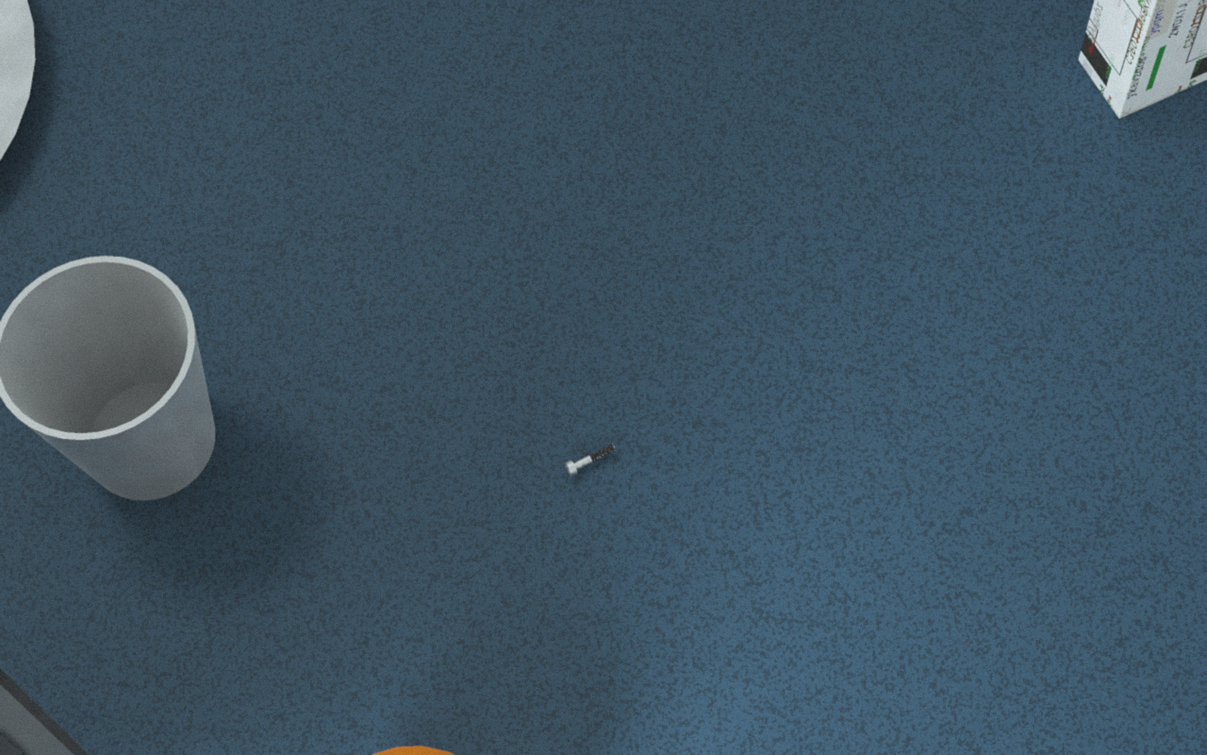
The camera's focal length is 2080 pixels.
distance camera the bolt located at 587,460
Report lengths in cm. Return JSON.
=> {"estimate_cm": 96.7}
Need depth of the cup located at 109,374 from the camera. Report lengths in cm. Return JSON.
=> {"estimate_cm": 98.2}
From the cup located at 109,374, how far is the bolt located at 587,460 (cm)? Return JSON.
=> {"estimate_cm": 23.0}
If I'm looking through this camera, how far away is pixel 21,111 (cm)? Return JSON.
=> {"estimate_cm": 105.2}
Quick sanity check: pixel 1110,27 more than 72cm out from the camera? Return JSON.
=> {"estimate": true}
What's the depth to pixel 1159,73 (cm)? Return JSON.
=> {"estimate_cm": 101.4}
